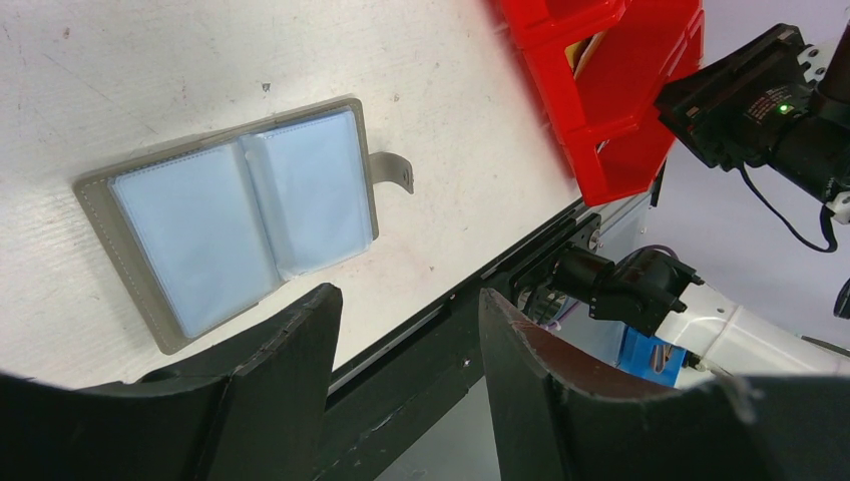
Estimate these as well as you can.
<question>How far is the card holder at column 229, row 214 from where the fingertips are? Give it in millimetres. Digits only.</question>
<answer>138</answer>
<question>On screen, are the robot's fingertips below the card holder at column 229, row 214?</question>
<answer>yes</answer>
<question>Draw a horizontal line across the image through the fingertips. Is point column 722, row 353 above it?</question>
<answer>no</answer>
